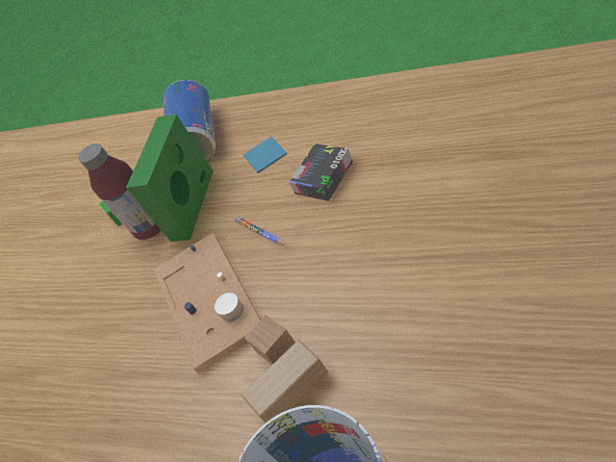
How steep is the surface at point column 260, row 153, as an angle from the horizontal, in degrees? 0°
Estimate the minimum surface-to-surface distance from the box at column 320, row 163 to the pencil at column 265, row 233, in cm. 6.0 cm
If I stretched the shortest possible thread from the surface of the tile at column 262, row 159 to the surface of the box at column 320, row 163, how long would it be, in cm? 4.8 cm
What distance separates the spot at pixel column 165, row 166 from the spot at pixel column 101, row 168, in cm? 7.1 cm
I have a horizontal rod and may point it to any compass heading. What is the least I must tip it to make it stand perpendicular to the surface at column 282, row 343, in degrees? 1°
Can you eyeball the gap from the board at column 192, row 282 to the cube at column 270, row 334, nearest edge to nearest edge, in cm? 0.9 cm
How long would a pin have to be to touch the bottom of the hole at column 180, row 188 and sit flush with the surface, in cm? 1.9 cm
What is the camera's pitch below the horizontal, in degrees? 46°
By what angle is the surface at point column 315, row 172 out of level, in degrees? 0°
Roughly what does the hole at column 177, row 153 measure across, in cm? 2.4 cm
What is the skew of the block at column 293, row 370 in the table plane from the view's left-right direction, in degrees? 40°
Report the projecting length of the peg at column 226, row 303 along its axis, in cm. 1.5 cm
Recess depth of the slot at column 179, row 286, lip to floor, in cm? 0.3 cm
